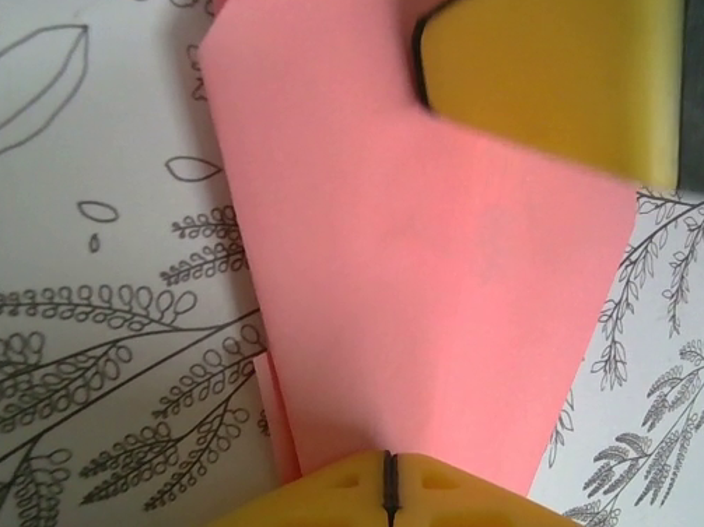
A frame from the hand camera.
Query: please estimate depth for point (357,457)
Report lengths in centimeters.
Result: 8.6 centimetres
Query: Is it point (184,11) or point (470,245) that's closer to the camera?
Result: point (184,11)
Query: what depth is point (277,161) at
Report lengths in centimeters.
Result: 7.9 centimetres
